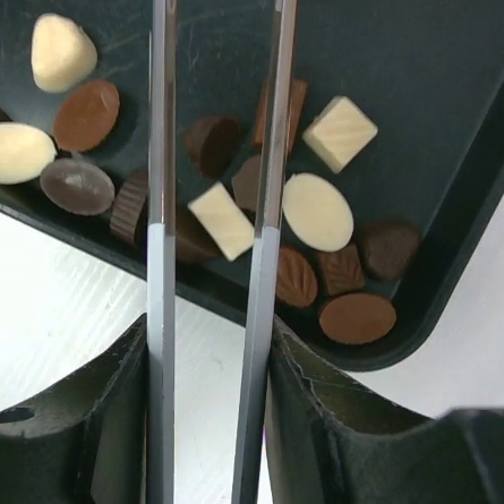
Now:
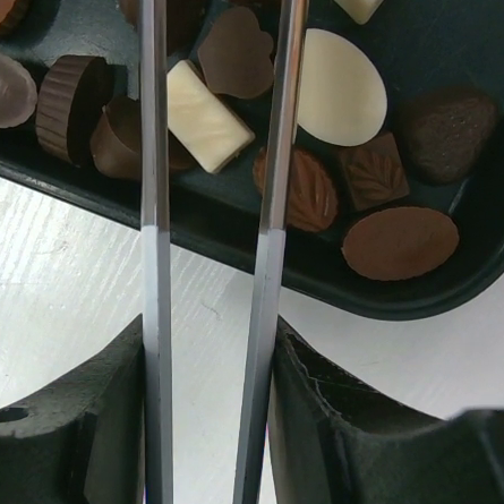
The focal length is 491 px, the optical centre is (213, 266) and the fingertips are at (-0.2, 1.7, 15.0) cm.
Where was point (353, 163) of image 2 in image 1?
[329, 263]
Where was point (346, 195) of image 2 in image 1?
[323, 283]
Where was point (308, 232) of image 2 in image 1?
[296, 307]
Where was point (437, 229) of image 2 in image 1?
[382, 310]
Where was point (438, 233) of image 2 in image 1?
[382, 313]
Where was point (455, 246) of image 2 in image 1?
[394, 322]
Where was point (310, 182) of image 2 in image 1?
[300, 272]
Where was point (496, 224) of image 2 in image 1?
[419, 309]
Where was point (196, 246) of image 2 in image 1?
[213, 306]
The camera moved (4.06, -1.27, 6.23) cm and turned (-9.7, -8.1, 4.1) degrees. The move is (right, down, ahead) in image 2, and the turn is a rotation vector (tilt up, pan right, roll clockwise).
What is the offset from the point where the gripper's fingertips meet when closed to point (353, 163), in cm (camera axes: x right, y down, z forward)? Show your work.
Match in image 1: (329, 263)
Lens distortion: small
Corrected for the turn = (329, 263) rotated by (9.7, 8.1, -4.1) degrees = (405, 165)
Parallax in x = 405 - 353 = 52 px
Pixels from centre = 405 - 213 = 192 px
Depth = (focal length * move right - pixels from centre * move ahead) / parallax = (491 * 4.06 - 192 * 6.23) / 52 = (1993.46 - 1196.16) / 52 = 797.3 / 52 = 15.3 cm
Right of the camera = (x - centre x) * depth / focal length = (353 - 213) * 15.3 / 491 = 4.4 cm
Down from the camera = (y - centre y) * depth / focal length = (163 - 266) * 15.3 / 491 = -3.2 cm
From the fingertips = (right, down, depth) - fingertips = (4.4, -3.2, 15.3) - (-0.2, 1.7, 15.0) = (4.6, -4.9, 0.3) cm
If I closed now, would that point be between the fingertips? no
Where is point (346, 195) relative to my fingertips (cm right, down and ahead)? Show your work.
Match in image 1: (323, 283)
Lens distortion: small
Corrected for the turn = (323, 283) rotated by (9.7, 8.1, -4.1) degrees = (398, 187)
Parallax in x = 398 - 346 = 52 px
Pixels from centre = 398 - 213 = 185 px
Depth = (focal length * move right - pixels from centre * move ahead) / parallax = (491 * 4.06 - 185 * 6.23) / 52 = (1993.46 - 1152.55) / 52 = 840.91 / 52 = 16.2 cm
Right of the camera = (x - centre x) * depth / focal length = (346 - 213) * 16.2 / 491 = 4.4 cm
Down from the camera = (y - centre y) * depth / focal length = (195 - 266) * 16.2 / 491 = -2.3 cm
From the fingertips = (right, down, depth) - fingertips = (4.4, -2.3, 16.2) - (-0.2, 1.7, 15.0) = (4.6, -4.0, 1.2) cm
If I closed now, would that point be between the fingertips? no
